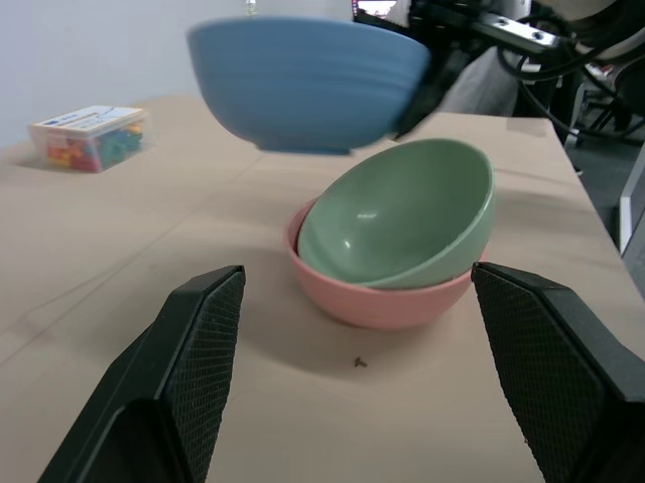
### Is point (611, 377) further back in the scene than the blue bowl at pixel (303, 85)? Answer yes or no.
no

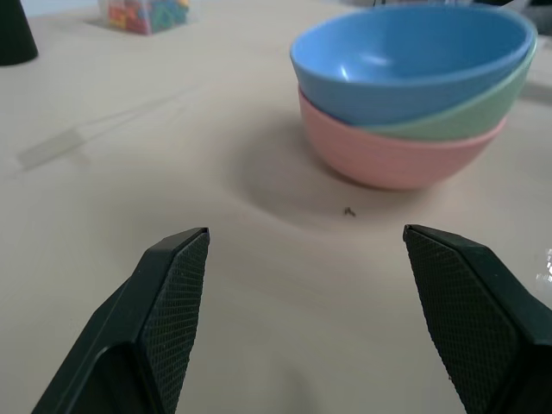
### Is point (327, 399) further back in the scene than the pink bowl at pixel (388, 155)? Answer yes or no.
no

